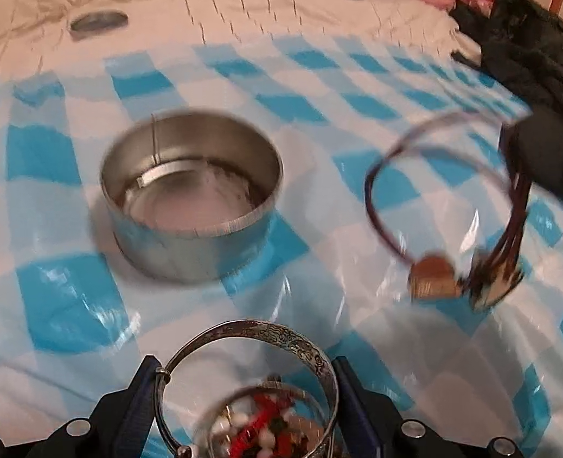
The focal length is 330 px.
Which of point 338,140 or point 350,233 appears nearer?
point 350,233

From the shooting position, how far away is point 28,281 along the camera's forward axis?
13.8 centimetres

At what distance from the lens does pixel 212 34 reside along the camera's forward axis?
452 mm

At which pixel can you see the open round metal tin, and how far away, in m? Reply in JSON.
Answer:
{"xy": [190, 195], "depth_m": 0.209}

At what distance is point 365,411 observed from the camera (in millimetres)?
77

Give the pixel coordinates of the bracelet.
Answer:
(418, 201)

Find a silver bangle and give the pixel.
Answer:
[289, 342]

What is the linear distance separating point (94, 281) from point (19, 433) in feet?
0.307

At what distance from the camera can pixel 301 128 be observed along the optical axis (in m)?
0.268

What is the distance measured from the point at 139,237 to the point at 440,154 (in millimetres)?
289

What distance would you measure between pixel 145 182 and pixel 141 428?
159mm

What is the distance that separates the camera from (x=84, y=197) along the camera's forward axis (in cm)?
18.9

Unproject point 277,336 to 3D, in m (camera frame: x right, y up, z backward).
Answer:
(-0.001, -0.043, -0.130)

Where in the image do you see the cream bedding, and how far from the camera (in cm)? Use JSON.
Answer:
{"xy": [245, 0], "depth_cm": 56.8}

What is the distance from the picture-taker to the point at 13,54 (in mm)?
348

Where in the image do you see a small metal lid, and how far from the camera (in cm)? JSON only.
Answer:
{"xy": [98, 22], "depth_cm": 42.9}

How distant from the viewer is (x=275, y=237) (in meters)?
0.210

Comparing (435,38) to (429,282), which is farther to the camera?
(435,38)

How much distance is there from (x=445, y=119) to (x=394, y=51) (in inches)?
9.64

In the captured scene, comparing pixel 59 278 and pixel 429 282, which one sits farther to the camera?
pixel 59 278

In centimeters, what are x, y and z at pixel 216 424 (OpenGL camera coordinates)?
(-2.8, -8.9, -13.2)

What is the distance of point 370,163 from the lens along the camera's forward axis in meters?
0.254
